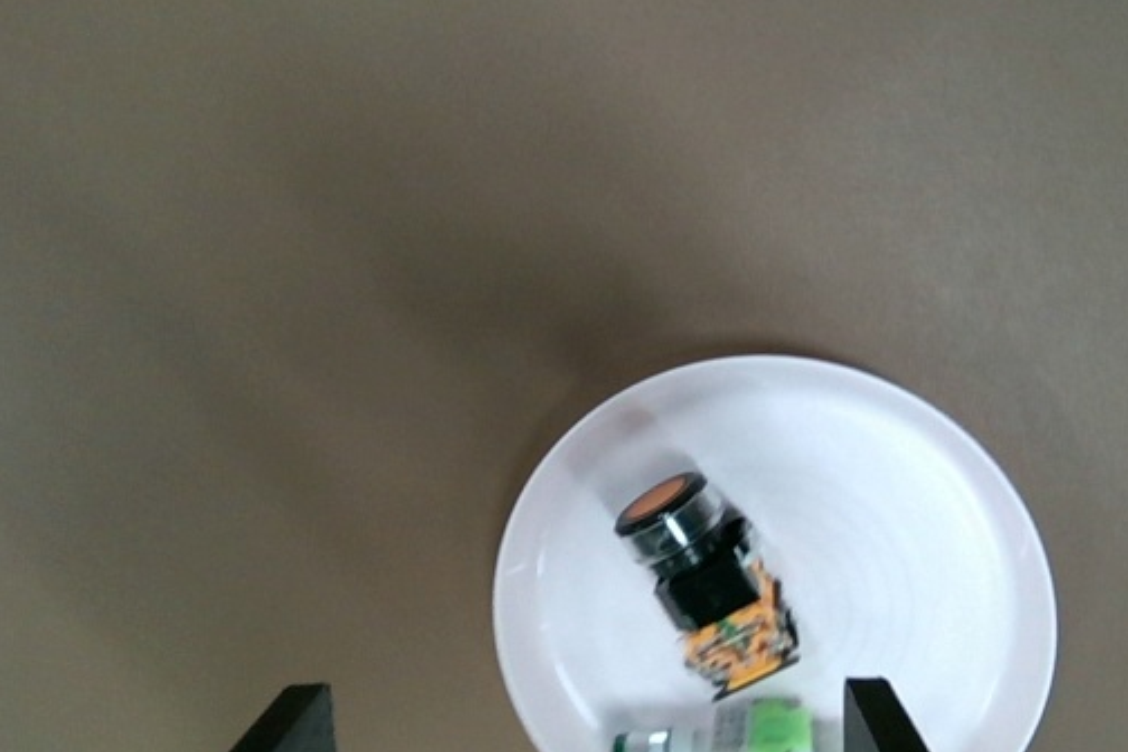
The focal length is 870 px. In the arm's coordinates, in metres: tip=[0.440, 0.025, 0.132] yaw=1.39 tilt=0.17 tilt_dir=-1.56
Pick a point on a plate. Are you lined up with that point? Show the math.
Plate: pixel (900, 542)
Going straight down, the gripper lands at: (666, 518)
Offset right in the picture ≈ 0.075 m
Offset up in the picture ≈ -0.013 m
Picture right, in the arm's axes = (cos(yaw), sin(yaw)) = (cos(1.39), sin(1.39)) = (0.180, 0.984)
Picture up, in the arm's axes = (-sin(yaw), cos(yaw)) = (-0.984, 0.180)
Move = offset right × picture right + offset up × picture up = 0.075 × (0.180, 0.984) + (-0.013) × (-0.984, 0.180) = (0.026, 0.071) m
Goal = tip + move = (0.440, 0.025) + (0.026, 0.071) = (0.466, 0.096) m
Length of the move = √(0.026² + 0.071²) = 0.076 m
Lined up (within 0.02 m)? 0.076 ≥ 0.02, so no
